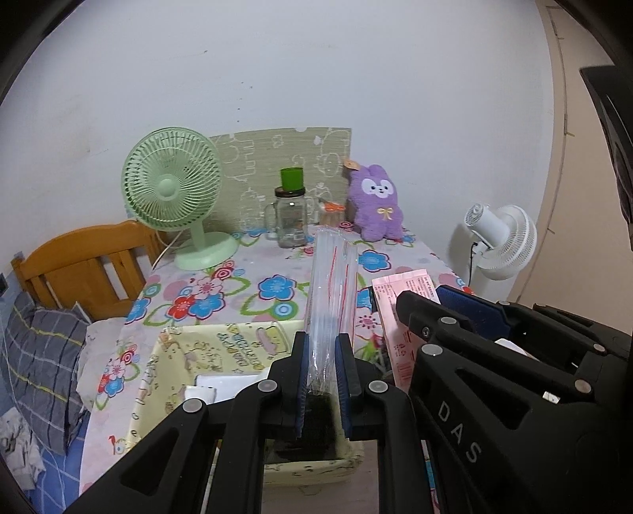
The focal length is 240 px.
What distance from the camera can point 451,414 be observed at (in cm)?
5.0

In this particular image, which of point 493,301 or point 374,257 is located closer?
point 374,257

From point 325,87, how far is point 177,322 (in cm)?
64.4

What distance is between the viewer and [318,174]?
0.635 m

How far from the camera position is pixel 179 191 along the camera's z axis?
0.370 meters

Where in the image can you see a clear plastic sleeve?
[332, 284]

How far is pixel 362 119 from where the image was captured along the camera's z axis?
22.17 inches

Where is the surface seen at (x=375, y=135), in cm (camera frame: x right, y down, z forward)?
(16.1, -39.9, 59.5)

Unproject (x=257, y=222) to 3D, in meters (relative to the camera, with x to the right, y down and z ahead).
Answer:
(-0.175, -0.157, 0.676)

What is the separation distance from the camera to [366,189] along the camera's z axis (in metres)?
0.593

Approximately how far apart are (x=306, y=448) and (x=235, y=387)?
0.433 feet

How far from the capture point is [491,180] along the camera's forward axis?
736 mm

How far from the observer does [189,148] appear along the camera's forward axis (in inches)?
13.54

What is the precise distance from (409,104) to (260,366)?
0.751 metres

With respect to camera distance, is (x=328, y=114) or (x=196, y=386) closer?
(x=196, y=386)

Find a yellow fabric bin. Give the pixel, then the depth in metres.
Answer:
(170, 356), 0.227 metres

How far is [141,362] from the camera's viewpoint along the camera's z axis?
0.294m

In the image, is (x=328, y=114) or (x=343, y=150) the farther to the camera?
(x=343, y=150)

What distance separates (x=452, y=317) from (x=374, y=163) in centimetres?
65.7
